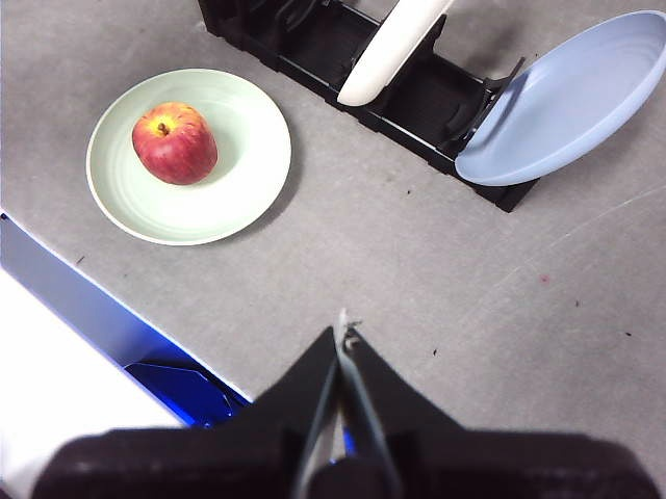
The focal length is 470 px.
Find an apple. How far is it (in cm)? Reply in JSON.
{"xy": [174, 141], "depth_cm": 42.0}
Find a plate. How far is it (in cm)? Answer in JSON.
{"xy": [249, 157], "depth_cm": 49.2}
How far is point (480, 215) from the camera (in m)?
0.486
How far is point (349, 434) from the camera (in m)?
0.106
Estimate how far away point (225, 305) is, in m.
0.445
